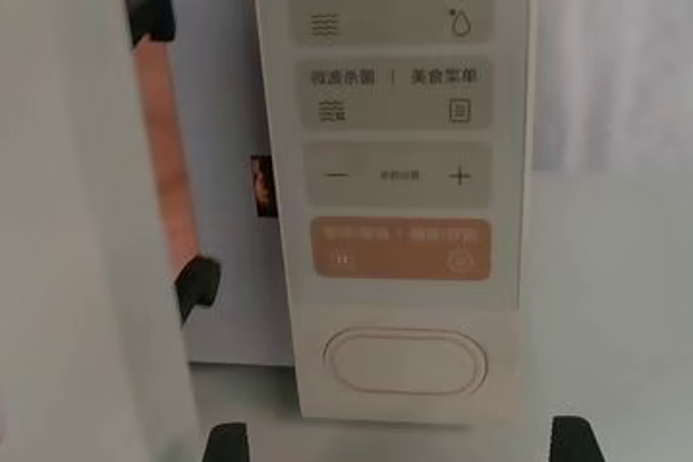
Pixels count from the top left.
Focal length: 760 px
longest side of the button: 58 mm
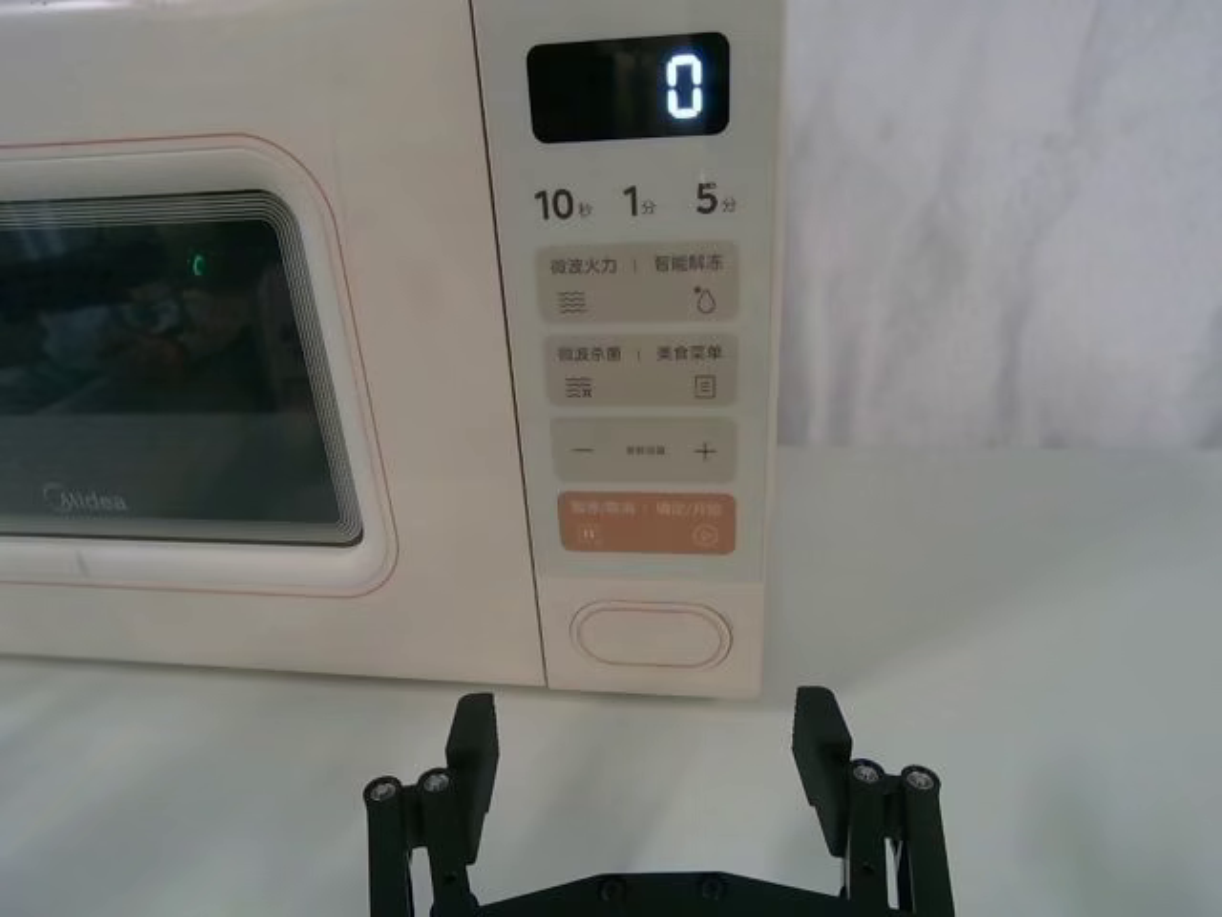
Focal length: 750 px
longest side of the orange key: 57 mm
